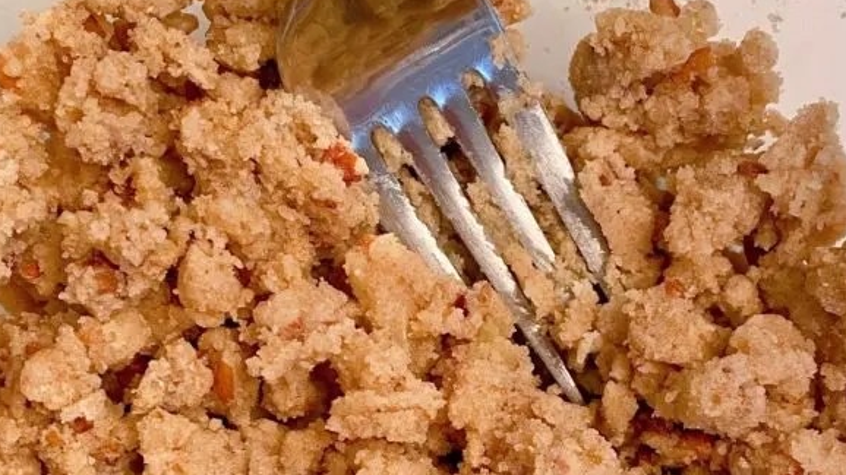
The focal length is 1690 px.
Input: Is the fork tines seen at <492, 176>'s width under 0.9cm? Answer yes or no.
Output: no
